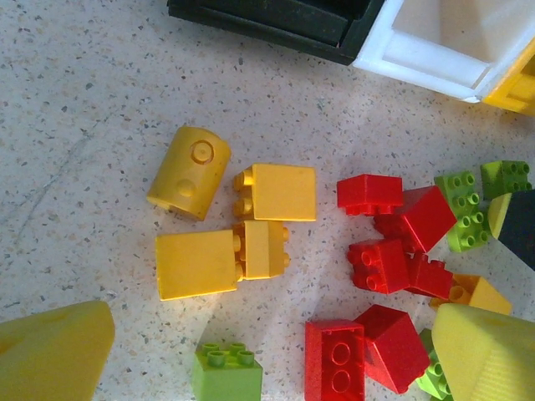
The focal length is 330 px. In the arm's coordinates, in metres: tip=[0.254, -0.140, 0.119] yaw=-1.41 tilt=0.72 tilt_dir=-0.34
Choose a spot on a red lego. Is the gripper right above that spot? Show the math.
Red lego: pixel (333, 342)
Going straight down, the gripper lands at: (212, 288)
Gap right in the image: about 0.076 m
Gap up in the image: about -0.036 m
Image right, in the arm's axes = (cos(yaw), sin(yaw)) = (cos(-1.41), sin(-1.41)) = (0.160, -0.987)
Image up, in the arm's axes = (-sin(yaw), cos(yaw)) = (0.987, 0.160)
Move = gap right * image right + gap up * image up = 0.076 * (0.160, -0.987) + (-0.036) * (0.987, 0.160) = (-0.023, -0.081) m
New position = tip + move = (0.254, -0.140) + (-0.023, -0.081) = (0.231, -0.221) m
Length of the move = sqrt((-0.023)^2 + (-0.081)^2) = 0.084 m
Lined up (within 0.02 m)? 0.084 >= 0.02, so no
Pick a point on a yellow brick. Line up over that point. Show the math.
Yellow brick: pixel (276, 191)
Going straight down, the gripper lands at: (212, 288)
Gap right in the image: about 0.034 m
Gap up in the image: about 0.052 m
Image right, in the arm's axes = (cos(yaw), sin(yaw)) = (cos(-1.41), sin(-1.41)) = (0.160, -0.987)
Image up, in the arm's axes = (-sin(yaw), cos(yaw)) = (0.987, 0.160)
Move = gap right * image right + gap up * image up = 0.034 * (0.160, -0.987) + 0.052 * (0.987, 0.160) = (0.057, -0.025) m
New position = tip + move = (0.254, -0.140) + (0.057, -0.025) = (0.311, -0.165) m
Length of the move = sqrt(0.057^2 + (-0.025)^2) = 0.062 m
Already lined up (within 0.02 m)? 0.062 >= 0.02, so no
